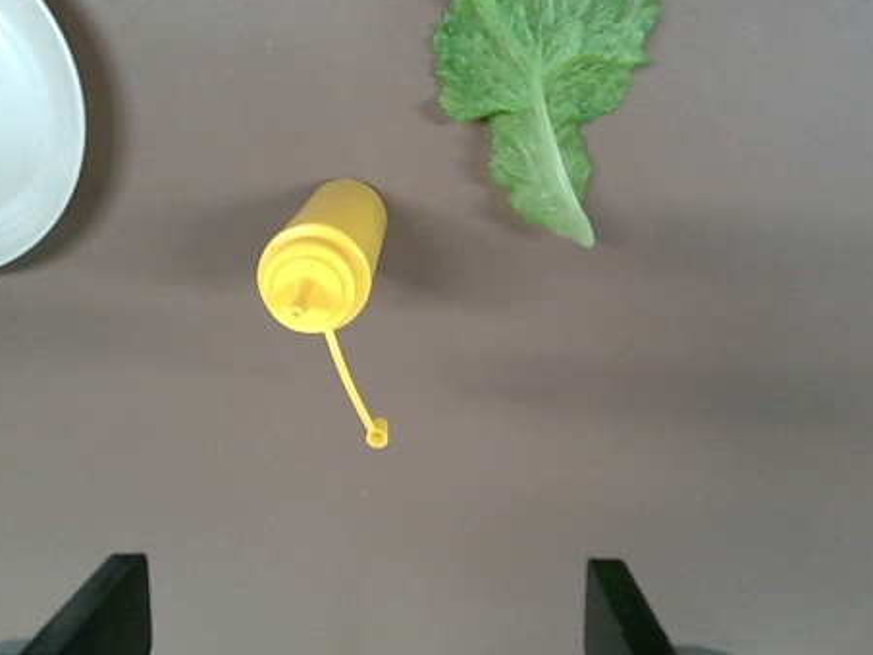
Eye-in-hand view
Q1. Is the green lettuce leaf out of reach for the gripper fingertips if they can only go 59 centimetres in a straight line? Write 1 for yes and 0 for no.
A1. 0

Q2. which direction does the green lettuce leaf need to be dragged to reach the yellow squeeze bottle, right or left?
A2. left

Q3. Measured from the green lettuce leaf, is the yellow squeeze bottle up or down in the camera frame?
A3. down

